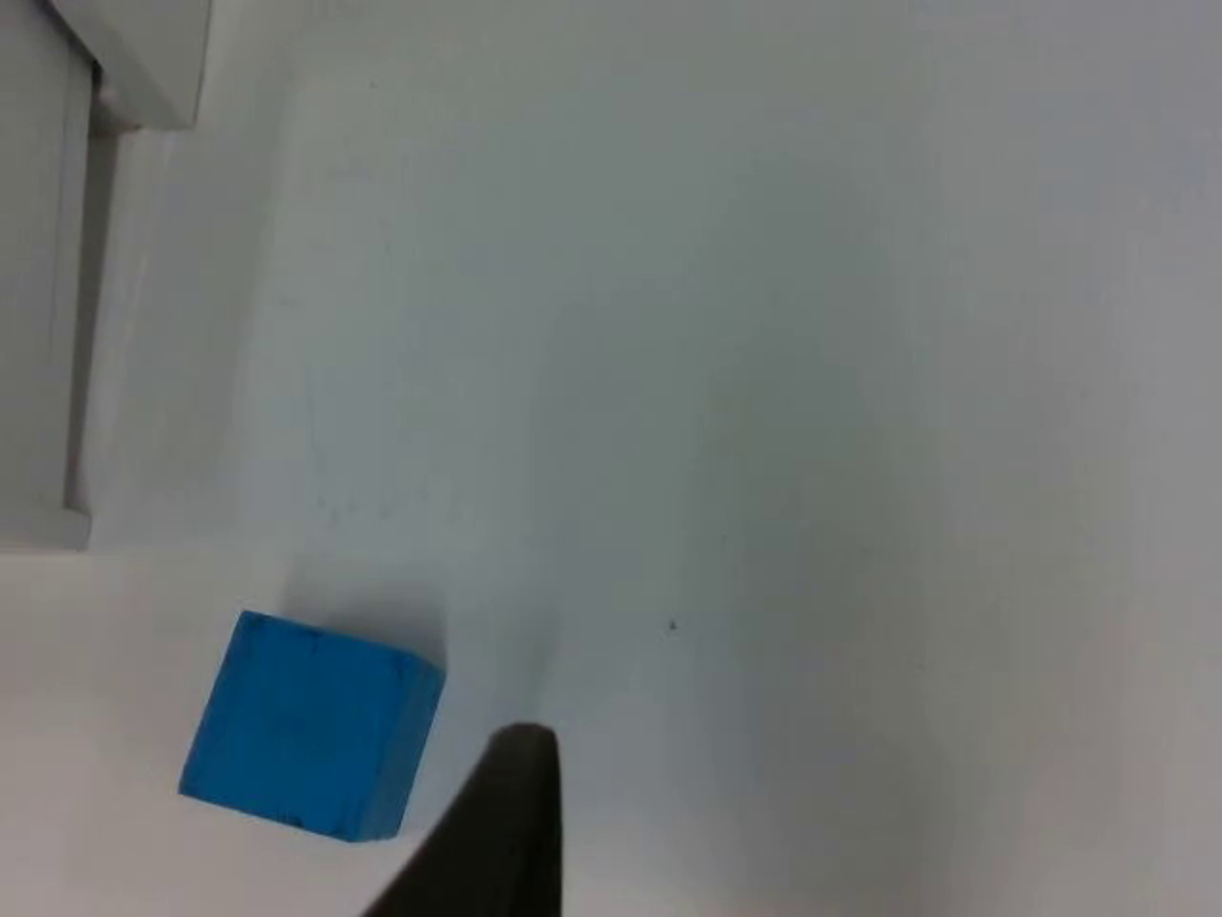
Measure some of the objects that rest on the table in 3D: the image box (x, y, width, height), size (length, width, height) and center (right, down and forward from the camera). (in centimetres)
blue cube: [179, 611, 266, 230], [5.0, 4.8, 4.8], [-7.8, 7.5, 31.9] cm

